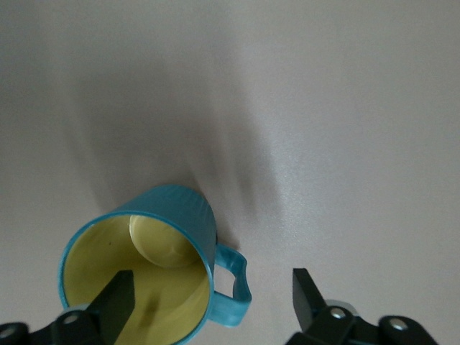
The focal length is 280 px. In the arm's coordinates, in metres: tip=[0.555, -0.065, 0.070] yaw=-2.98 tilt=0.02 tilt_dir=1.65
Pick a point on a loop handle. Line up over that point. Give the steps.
Loop handle: pixel (237, 284)
Going straight down, the gripper lands at: (213, 274)
Offset right in the picture ≈ 0.015 m
Offset up in the picture ≈ -0.020 m
Picture right, in the arm's axes = (cos(yaw), sin(yaw)) = (cos(-2.98), sin(-2.98)) = (-0.987, -0.161)
Picture up, in the arm's axes = (-sin(yaw), cos(yaw)) = (0.161, -0.987)
Move = offset right × picture right + offset up × picture up = 0.015 × (-0.987, -0.161) + (-0.020) × (0.161, -0.987) = (-0.018, 0.017) m
Target = tip + move = (0.555, -0.065) + (-0.018, 0.017) = (0.537, -0.048) m
Length of the move = √((-0.018)² + 0.017²) = 0.025 m
Lined up before moving (within 0.02 m)? 0.025 ≥ 0.02, so no
